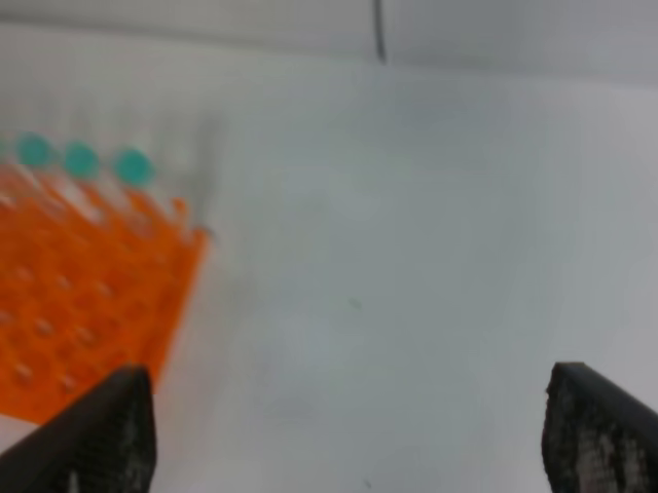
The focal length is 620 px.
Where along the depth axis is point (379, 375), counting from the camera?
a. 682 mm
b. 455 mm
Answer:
b.
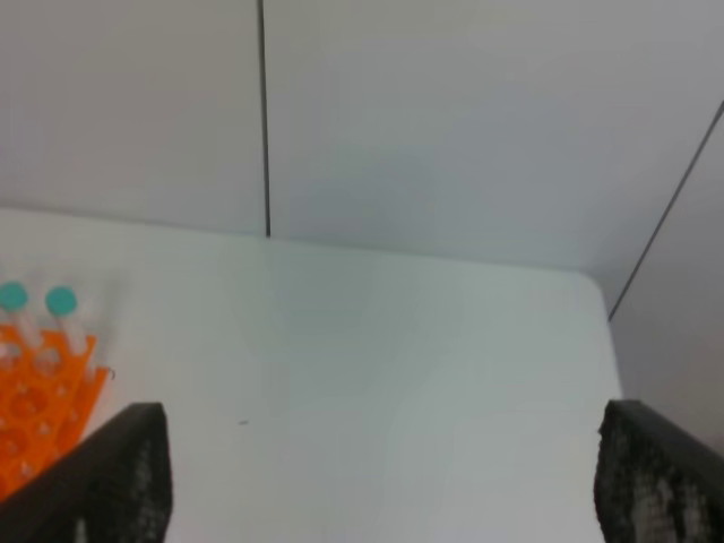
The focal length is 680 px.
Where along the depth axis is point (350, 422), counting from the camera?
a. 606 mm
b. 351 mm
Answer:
a.
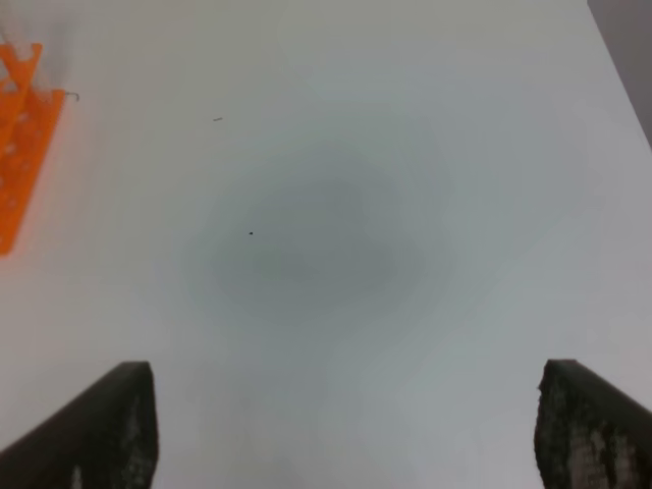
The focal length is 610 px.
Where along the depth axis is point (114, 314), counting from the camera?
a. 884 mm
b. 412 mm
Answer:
b.
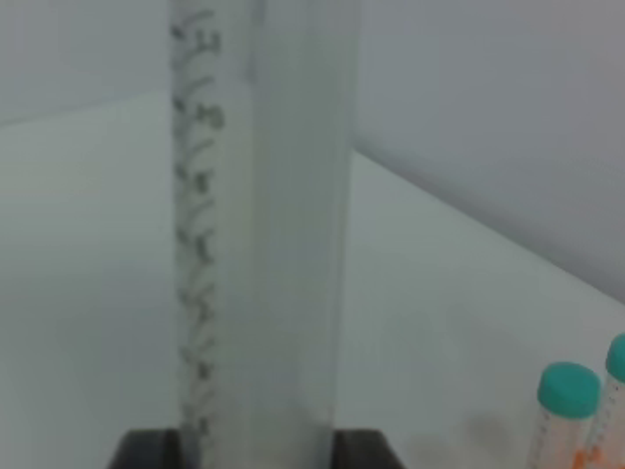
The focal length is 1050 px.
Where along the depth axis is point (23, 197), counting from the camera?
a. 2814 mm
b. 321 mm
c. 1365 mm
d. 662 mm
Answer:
d.
